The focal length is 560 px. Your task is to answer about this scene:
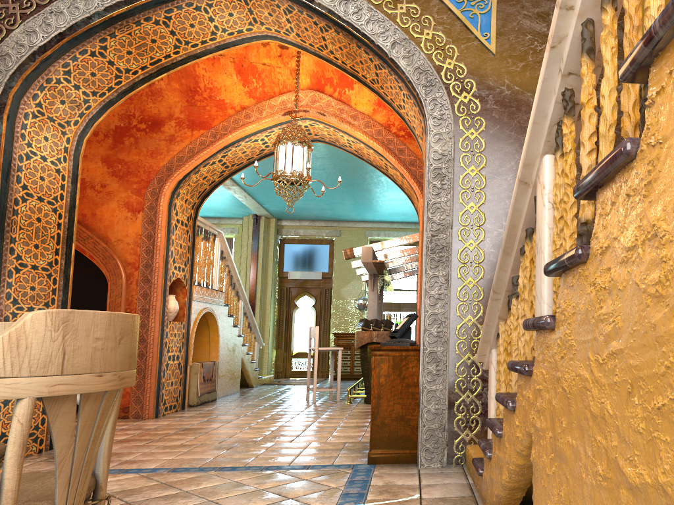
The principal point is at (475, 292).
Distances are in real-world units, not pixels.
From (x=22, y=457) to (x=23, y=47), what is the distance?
504cm

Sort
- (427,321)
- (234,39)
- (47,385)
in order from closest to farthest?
(47,385) → (427,321) → (234,39)

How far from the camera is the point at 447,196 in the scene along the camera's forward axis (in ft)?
16.4

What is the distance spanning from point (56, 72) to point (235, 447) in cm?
388

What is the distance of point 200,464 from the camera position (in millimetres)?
4902

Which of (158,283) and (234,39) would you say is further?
(158,283)

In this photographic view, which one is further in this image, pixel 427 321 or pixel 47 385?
pixel 427 321

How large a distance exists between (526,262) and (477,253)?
7.35ft

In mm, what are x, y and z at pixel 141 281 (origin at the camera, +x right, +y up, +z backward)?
(-4594, 151, -7792)

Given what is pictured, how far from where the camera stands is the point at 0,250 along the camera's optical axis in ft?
15.6

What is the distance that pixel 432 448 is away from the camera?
4818 mm

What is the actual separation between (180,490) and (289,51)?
239 inches

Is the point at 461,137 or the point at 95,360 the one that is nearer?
the point at 95,360

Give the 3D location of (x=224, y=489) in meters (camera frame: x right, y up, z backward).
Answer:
(-1.78, -1.44, -4.09)

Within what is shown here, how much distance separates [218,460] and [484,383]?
8.20 ft

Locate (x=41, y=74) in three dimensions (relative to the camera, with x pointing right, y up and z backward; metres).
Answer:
(-3.84, 1.93, -4.95)

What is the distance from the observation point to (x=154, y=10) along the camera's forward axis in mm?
5124

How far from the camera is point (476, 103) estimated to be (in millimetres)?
5211

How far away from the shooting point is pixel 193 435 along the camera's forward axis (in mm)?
6368

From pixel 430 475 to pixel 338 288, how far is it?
38.8 feet

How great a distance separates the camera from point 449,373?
498 centimetres

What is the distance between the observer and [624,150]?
51.0 inches

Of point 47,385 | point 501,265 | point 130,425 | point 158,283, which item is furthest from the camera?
point 158,283
